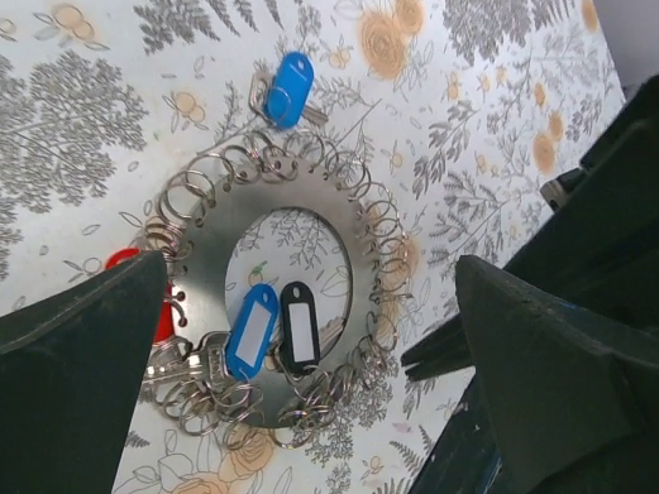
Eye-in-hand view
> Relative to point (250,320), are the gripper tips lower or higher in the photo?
Higher
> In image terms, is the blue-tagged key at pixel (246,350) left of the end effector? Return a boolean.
True
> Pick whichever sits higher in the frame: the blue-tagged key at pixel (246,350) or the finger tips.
The finger tips
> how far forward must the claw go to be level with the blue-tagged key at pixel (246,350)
0.015 m
